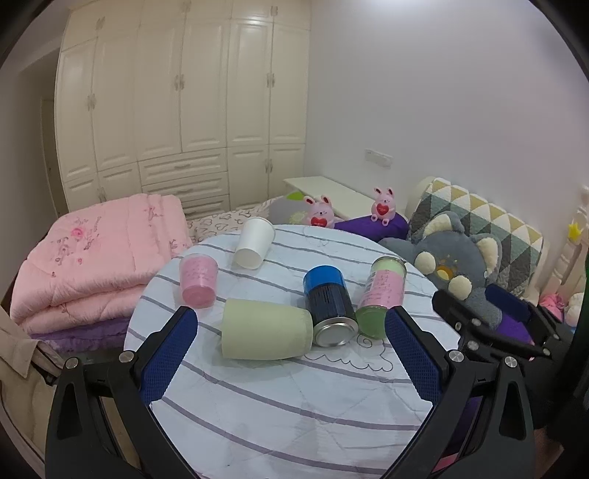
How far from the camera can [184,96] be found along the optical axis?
1.395 meters

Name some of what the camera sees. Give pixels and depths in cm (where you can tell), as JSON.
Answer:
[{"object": "pale green cup", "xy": [266, 334], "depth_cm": 23.6}, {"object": "blue-capped black can", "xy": [328, 307], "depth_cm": 27.2}, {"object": "folded pink quilt", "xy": [92, 254]}, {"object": "pink cup", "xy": [198, 281], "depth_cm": 31.2}, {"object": "white paper cup", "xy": [255, 248], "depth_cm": 40.2}, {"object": "round striped table", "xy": [280, 398], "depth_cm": 21.4}]

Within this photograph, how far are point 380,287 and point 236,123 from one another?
1.874m

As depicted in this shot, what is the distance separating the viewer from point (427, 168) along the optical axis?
1.051 meters

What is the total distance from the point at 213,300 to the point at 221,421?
187mm

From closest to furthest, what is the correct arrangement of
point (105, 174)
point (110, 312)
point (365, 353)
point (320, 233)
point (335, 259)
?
point (365, 353)
point (335, 259)
point (320, 233)
point (110, 312)
point (105, 174)

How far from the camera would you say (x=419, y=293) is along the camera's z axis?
0.368 meters

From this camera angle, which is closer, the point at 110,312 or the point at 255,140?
the point at 110,312

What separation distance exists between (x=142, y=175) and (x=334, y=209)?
1.542m

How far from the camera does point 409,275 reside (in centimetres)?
41.7

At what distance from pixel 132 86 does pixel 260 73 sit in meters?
1.096

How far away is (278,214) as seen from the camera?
4.466 feet

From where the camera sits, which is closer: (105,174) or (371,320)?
(371,320)

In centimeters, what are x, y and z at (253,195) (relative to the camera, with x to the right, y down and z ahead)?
(-34.2, -45.1, 212.3)

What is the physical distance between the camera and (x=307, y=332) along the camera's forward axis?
248 millimetres

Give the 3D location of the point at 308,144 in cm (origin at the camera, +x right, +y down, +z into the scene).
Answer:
(18.1, -94.9, 205.6)

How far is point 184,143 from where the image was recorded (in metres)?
1.596

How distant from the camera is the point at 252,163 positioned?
6.435 feet
